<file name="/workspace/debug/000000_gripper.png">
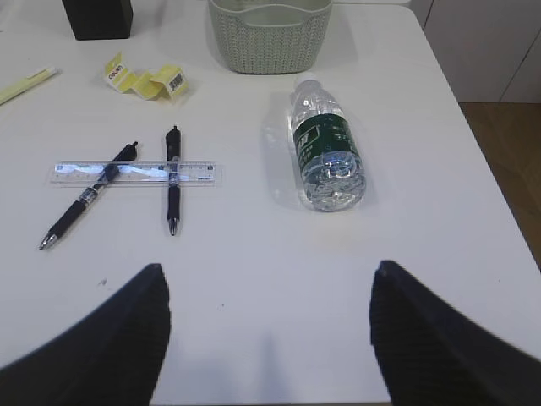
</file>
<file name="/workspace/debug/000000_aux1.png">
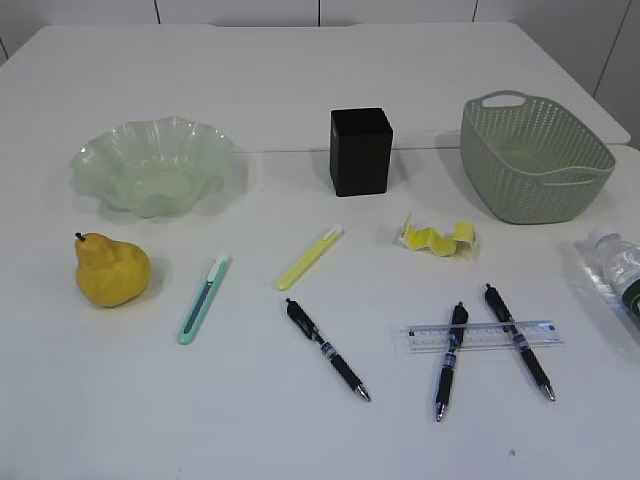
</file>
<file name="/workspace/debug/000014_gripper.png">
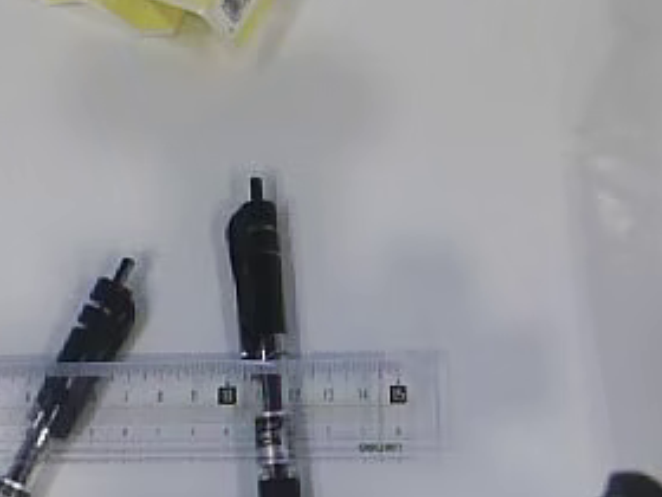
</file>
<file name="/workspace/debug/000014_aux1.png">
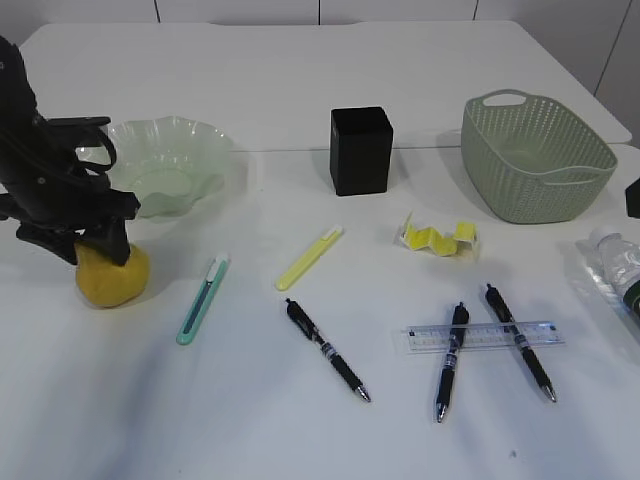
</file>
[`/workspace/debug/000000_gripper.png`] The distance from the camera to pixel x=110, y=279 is 0.361 m.
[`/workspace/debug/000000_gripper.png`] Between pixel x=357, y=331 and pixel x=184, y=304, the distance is 0.145 m.
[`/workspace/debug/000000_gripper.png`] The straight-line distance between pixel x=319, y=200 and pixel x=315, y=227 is 0.028 m.
